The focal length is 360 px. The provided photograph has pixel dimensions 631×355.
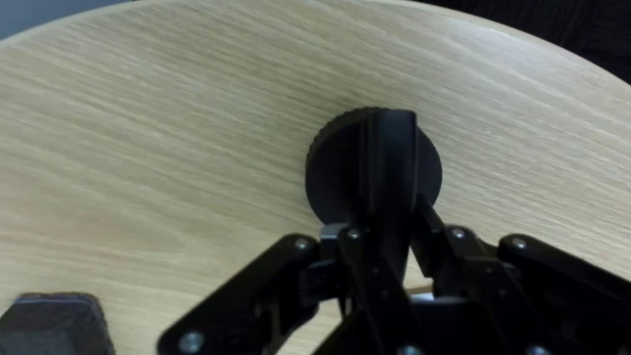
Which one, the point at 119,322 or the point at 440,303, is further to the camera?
the point at 119,322

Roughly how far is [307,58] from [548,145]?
5.30 inches

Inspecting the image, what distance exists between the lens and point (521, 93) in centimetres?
18.0

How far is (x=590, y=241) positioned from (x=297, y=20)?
8.40 inches

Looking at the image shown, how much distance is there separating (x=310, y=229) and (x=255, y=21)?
114 mm

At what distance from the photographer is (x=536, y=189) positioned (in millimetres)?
204

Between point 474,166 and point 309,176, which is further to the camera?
point 474,166

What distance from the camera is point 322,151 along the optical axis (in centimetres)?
16.7

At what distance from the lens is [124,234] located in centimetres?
21.1

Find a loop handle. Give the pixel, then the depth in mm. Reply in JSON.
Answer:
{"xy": [392, 157], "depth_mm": 135}

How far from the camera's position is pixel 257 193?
0.201 meters

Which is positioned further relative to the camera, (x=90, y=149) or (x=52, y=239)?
(x=52, y=239)

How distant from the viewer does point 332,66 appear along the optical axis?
0.172m

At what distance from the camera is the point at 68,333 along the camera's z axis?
0.680 ft

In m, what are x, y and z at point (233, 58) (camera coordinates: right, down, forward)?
(-0.040, -0.057, 0.170)

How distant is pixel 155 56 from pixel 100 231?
0.110 metres

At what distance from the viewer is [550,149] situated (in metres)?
0.193

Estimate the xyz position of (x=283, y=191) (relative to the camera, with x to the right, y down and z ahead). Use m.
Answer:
(-0.019, 0.007, 0.201)
